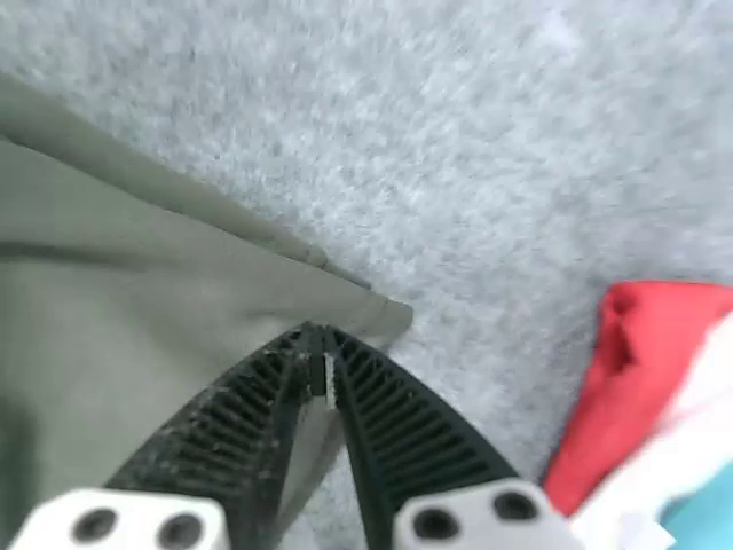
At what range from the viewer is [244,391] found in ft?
0.342

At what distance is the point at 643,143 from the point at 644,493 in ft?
0.394

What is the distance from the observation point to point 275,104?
165 millimetres

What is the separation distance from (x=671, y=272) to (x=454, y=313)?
86mm

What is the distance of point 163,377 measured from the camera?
6.58 inches

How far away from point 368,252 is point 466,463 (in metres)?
0.102

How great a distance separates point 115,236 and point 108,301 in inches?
0.82

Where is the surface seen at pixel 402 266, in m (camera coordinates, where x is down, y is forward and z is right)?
(-0.001, 0.182, 0.015)

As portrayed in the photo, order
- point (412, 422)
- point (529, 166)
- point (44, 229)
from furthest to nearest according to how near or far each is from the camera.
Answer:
point (529, 166) > point (44, 229) > point (412, 422)

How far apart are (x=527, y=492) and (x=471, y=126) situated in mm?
128

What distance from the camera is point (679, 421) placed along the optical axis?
17.2cm

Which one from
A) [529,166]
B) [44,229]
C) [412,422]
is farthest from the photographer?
[529,166]

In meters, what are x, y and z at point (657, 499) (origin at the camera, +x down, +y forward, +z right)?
(0.076, 0.172, 0.098)

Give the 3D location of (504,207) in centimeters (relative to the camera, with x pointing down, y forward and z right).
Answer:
(-2.1, 18.4, 5.1)

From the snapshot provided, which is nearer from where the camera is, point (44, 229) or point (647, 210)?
point (44, 229)

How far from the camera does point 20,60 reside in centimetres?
15.4

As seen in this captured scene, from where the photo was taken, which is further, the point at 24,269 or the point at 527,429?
the point at 527,429

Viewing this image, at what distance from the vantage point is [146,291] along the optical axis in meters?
0.164

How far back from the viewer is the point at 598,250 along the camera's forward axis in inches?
7.57

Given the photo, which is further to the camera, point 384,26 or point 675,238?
point 675,238

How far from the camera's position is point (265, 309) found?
0.173 metres

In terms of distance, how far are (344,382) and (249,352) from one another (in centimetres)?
7.0

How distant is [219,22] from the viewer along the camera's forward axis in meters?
0.158
